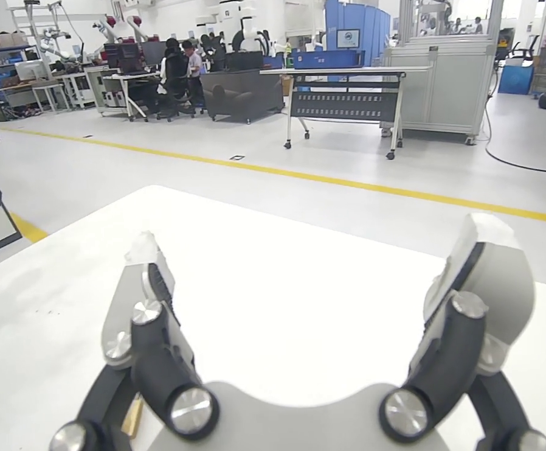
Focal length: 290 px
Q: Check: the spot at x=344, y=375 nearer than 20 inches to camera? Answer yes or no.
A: yes
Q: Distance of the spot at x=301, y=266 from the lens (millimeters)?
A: ~448 millimeters
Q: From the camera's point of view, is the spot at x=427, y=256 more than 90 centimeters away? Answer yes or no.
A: no
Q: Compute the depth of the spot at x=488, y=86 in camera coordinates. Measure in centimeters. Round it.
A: ~229 centimeters
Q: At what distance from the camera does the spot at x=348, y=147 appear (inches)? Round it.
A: ~113 inches
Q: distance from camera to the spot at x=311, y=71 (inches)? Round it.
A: ~101 inches
